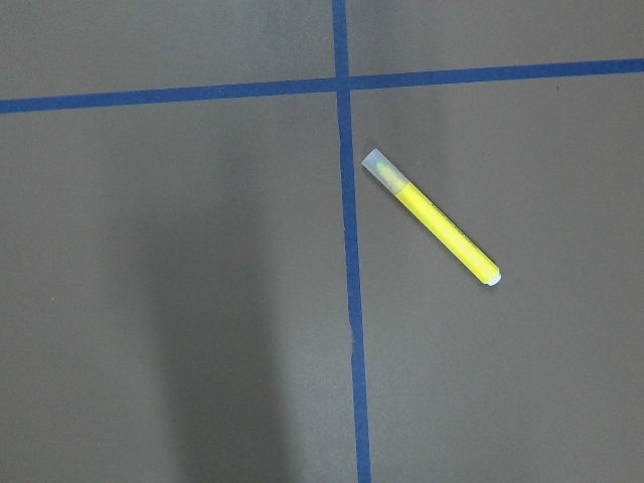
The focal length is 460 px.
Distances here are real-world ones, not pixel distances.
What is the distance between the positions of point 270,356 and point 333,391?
56 millimetres

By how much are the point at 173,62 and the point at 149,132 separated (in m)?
0.06

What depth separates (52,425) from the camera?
1.187 feet

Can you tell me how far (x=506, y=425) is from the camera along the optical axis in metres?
0.36

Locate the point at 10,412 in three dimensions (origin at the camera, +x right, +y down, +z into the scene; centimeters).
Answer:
(-24.4, 13.5, 36.2)

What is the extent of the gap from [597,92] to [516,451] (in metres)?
0.28

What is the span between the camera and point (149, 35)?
349 millimetres

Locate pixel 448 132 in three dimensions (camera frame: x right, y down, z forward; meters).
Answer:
(0.095, -0.081, 0.349)

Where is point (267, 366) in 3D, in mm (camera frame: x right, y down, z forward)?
(-42, 98, 358)

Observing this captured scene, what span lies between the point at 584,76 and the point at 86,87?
375mm

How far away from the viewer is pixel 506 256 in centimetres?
35.2

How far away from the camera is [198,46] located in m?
0.35

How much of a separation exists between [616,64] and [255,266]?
311mm

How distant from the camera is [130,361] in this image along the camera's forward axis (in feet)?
1.18

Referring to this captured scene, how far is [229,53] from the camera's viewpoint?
34.9cm

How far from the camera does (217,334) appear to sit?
35.7 centimetres

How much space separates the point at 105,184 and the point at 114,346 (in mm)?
125

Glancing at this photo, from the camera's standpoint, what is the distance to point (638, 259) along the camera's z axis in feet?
1.15
